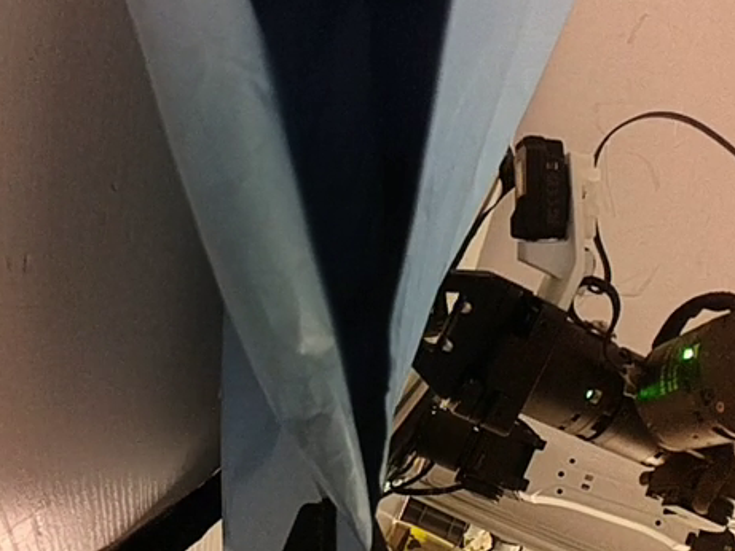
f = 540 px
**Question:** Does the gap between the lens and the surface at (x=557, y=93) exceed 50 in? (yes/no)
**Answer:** no

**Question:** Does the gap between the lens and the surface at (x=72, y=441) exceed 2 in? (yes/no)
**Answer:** yes

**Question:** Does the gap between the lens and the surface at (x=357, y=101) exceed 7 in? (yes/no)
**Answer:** no

